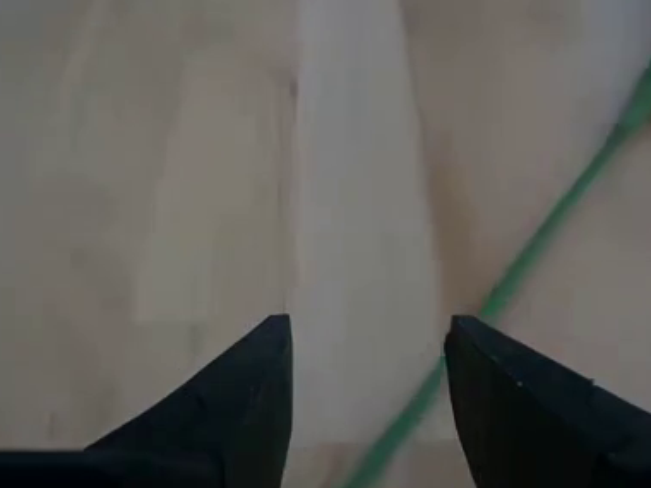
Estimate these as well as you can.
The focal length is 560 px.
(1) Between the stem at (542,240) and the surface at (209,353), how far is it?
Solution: ~11 cm
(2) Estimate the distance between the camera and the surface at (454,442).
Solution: ~15 cm
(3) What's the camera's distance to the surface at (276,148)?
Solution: ~20 cm
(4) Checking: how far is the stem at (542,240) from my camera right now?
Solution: ~18 cm
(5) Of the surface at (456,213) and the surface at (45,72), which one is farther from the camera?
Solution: The surface at (45,72)
